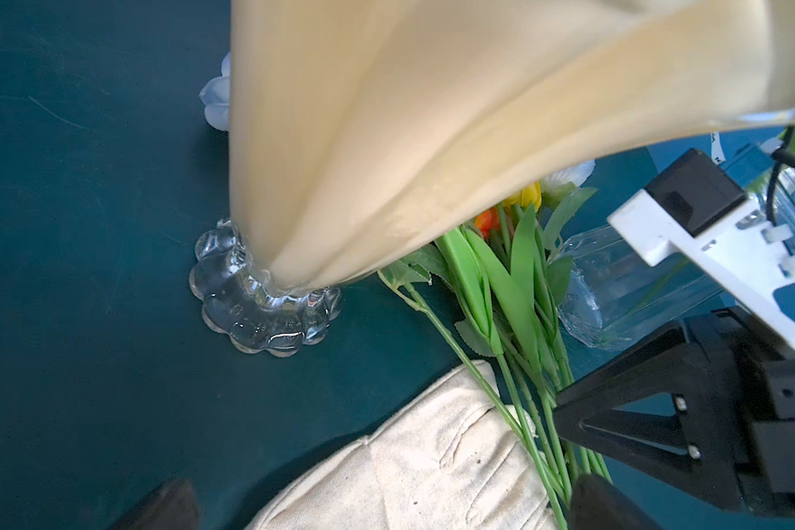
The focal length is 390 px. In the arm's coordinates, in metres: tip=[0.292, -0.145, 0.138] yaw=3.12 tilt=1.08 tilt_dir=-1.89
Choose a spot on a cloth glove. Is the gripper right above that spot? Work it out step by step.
Cloth glove: pixel (426, 501)
Spot straight below the gripper: (261, 490)
Error right in the image ≈ 0.093 m
Error up in the image ≈ -0.004 m
Image right, in the arm's axes = (cos(yaw), sin(yaw)) = (cos(3.12), sin(3.12)) = (-1.000, 0.022)
Image up, in the arm's axes = (-sin(yaw), cos(yaw)) = (-0.022, -1.000)
Move = error right × image right + error up × image up = 0.093 × (-1.000, 0.022) + (-0.004) × (-0.022, -1.000) = (-0.093, 0.006) m
Goal = tip + move = (0.292, -0.145) + (-0.093, 0.006) = (0.199, -0.139) m
Distance to move = √((-0.093)² + 0.006²) = 0.093 m
Lined up (within 0.02 m)? 0.093 ≥ 0.02, so no
